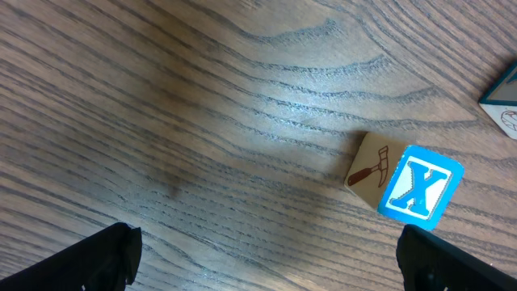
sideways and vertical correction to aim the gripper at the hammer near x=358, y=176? right: 0.048 m, up: 0.004 m
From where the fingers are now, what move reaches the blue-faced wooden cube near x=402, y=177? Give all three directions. right: 0.058 m, up: 0.015 m, forward: 0.018 m
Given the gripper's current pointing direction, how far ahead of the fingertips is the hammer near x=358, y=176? 0.035 m
